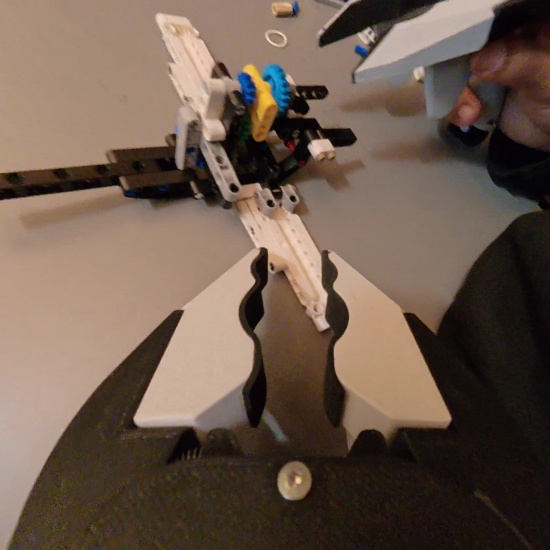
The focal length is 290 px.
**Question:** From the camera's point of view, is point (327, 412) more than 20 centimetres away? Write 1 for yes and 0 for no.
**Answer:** 0

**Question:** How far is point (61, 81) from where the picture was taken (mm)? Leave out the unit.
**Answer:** 186

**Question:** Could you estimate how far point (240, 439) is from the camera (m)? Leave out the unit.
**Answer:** 0.141

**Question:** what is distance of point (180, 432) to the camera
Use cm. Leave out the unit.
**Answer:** 6.2

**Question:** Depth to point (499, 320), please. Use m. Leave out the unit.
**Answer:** 0.158

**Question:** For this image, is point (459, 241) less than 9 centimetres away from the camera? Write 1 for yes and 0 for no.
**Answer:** 0

